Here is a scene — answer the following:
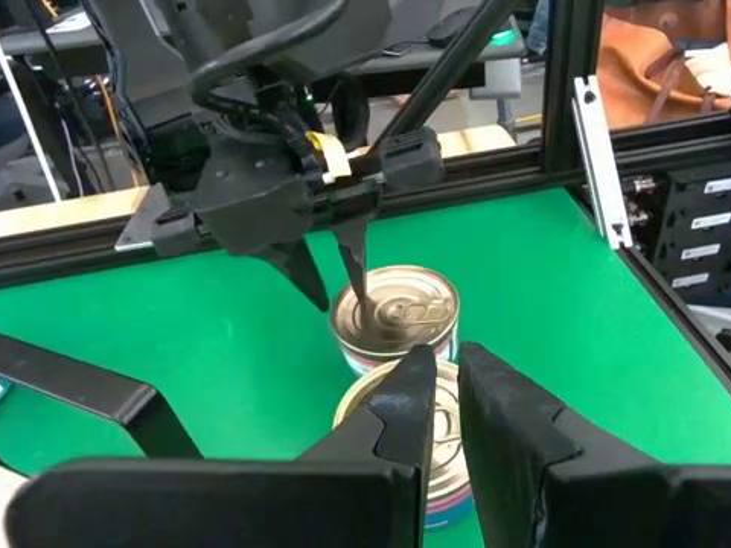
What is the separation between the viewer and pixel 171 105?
1.339 feet

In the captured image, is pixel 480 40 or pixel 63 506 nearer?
pixel 63 506

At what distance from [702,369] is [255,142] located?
0.30m

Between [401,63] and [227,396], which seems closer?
[227,396]

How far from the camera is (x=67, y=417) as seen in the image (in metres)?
0.36

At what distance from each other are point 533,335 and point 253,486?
32.8 cm

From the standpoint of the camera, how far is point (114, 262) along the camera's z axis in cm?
49.2

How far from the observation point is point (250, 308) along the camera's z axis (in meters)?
0.41

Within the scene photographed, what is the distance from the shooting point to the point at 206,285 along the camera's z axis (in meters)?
0.45

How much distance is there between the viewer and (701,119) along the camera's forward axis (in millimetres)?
489

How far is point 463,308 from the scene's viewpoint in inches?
14.59

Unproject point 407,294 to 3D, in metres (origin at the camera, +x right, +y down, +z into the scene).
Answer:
(0.028, 0.013, 0.321)

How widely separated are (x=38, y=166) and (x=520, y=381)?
9.049 feet

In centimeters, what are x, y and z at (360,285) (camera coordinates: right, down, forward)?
(-0.3, 0.7, 31.0)

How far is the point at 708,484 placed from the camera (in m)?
0.03

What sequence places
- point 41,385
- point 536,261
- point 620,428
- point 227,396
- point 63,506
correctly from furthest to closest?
point 536,261, point 227,396, point 620,428, point 41,385, point 63,506

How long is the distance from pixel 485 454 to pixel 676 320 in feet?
1.02
